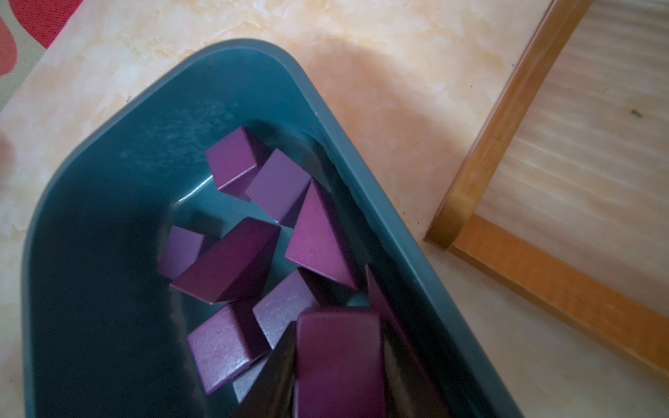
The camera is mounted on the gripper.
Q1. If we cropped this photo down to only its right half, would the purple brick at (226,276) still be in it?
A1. no

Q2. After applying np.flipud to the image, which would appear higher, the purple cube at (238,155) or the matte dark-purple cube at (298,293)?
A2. the matte dark-purple cube

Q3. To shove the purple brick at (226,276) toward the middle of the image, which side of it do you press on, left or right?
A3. left

